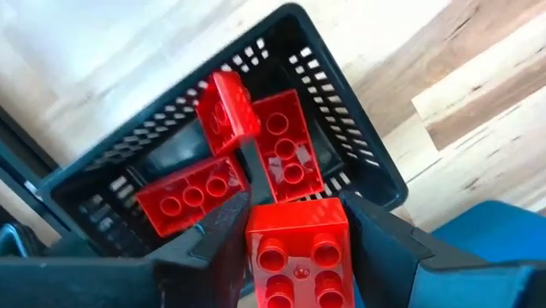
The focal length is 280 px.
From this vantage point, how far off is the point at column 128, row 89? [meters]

Around 0.179 m.

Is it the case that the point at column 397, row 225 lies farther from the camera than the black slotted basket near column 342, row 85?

no

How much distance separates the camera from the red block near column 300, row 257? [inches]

Looks like 3.4 in.

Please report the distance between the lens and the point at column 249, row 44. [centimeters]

I'd estimate 12.8 cm.

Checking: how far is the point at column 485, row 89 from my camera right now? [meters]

Roughly 0.185 m from the viewpoint.

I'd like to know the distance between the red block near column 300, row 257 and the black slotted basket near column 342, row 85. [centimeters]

Around 7.9 cm.

